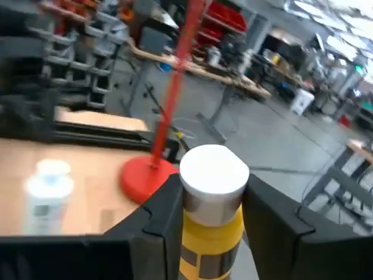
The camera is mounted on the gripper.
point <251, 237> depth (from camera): 0.09m
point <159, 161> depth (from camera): 0.56m
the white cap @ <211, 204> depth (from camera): 0.09m
